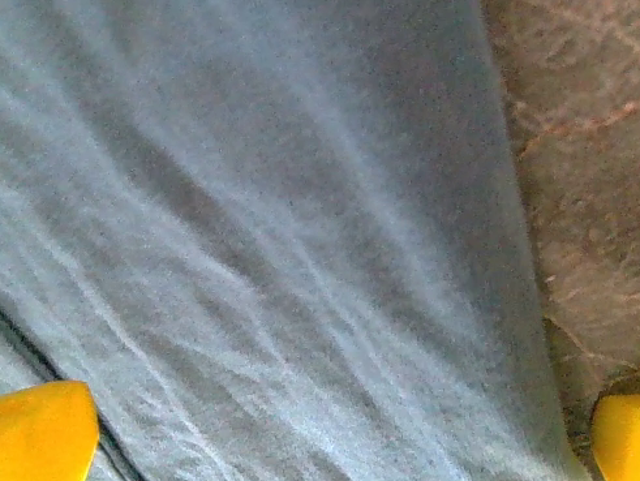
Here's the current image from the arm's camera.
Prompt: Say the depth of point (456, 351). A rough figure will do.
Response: Roughly 9 cm from the viewpoint.

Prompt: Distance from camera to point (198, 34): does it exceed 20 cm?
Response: no

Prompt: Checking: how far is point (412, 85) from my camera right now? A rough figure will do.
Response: Close to 7 cm.

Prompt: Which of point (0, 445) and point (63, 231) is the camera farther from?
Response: Point (63, 231) is more distant.

